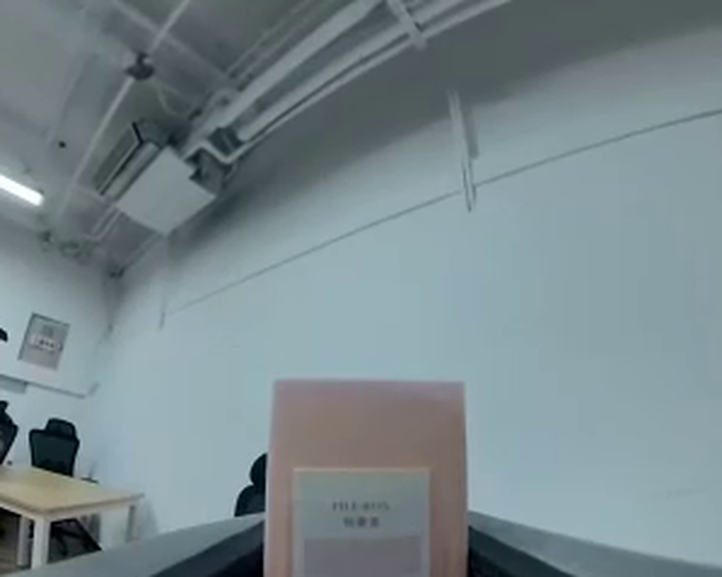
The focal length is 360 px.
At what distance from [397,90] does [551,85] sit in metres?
0.941

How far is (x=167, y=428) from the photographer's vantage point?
221.2cm

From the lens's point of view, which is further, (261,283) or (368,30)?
(261,283)

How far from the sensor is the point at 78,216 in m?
3.458

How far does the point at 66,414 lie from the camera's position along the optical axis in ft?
11.333

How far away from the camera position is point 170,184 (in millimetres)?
2511

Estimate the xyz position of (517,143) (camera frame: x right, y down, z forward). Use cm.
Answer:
(62.4, -59.1, 137.5)

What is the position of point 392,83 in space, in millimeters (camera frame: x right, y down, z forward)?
(189, -1259, 2112)

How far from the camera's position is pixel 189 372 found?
2.266 metres

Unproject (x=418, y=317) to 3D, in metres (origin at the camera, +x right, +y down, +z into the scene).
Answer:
(0.213, 0.105, 1.328)

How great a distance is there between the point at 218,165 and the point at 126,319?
2.129 metres

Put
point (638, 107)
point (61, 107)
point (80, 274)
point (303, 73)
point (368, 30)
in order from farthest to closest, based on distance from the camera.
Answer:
point (80, 274) → point (61, 107) → point (303, 73) → point (368, 30) → point (638, 107)

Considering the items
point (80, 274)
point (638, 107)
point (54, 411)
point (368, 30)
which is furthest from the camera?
point (80, 274)

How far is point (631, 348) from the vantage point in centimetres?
85.4

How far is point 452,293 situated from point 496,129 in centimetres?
78.8

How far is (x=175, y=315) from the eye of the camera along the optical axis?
108.33 inches

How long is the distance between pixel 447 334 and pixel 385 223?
2.086 feet

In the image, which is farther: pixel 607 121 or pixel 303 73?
pixel 303 73

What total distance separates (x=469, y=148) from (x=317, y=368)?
1174 mm

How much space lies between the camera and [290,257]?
2.003 meters

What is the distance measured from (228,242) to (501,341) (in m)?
2.129

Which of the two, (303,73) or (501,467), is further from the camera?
(303,73)

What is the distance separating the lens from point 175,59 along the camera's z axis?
221.4 centimetres
